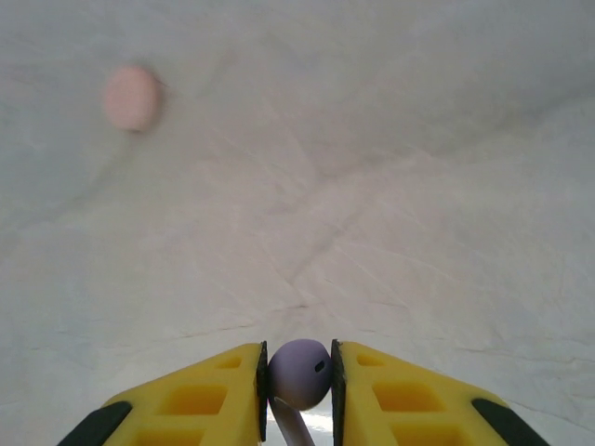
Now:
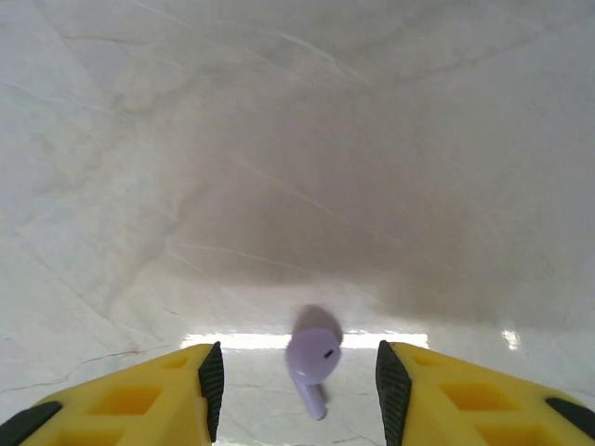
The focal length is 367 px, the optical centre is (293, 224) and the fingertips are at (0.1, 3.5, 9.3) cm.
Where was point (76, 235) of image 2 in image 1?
[285, 236]
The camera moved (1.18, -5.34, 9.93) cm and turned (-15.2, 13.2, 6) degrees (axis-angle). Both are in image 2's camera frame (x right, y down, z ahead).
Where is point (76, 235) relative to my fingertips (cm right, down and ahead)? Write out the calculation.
In image 1: (285, 236)
Lens distortion: small
With the camera's turn undone = (285, 236) rotated by (15.2, -13.2, -6) degrees = (193, 141)
Disparity in x = 193 - 76 = 117 px
Pixels from centre = 193 - 293 = -100 px
Depth = (focal length * move right - pixels from centre * move ahead) / disparity = (367 * 1.18 - (-100) * 9.93) / 117 = (433.06 - (-993)) / 117 = 1426.06 / 117 = 12.2 cm
Right of the camera = (x - centre x) * depth / focal length = (76 - 293) * 12.2 / 367 = -7.2 cm
Down from the camera = (y - centre y) * depth / focal length = (235 - 224) * 12.2 / 367 = 0.4 cm
From the fingertips = (right, down, depth) - fingertips = (-7.2, 0.4, 12.2) - (0.1, 3.5, 9.3) = (-7.3, -3.1, 2.9) cm
Is that point where the fingertips would close? no
